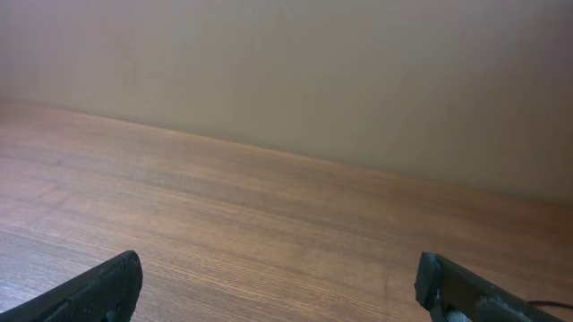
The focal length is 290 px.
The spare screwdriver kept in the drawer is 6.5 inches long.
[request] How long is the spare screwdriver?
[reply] The spare screwdriver is 6.5 inches long.
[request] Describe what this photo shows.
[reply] A brown wood-grain surface fills the lower part of the view, with a plain pale wall behind it. Two black gripper fingers reach in from the bottom corners, and a thin dark line, perhaps a cable, shows at the right edge. The surface looks otherwise empty.
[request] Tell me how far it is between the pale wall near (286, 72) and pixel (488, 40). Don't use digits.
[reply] Thirty-six centimetres
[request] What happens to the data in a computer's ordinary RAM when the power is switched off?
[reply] It is lost, because ordinary RAM needs power to keep its data.
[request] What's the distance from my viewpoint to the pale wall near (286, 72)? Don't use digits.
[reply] Fifty-nine centimetres
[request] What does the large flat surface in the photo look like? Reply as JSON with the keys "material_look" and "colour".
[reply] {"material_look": "wood grain", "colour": "brown"}
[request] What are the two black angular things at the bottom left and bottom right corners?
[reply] Gripper fingers
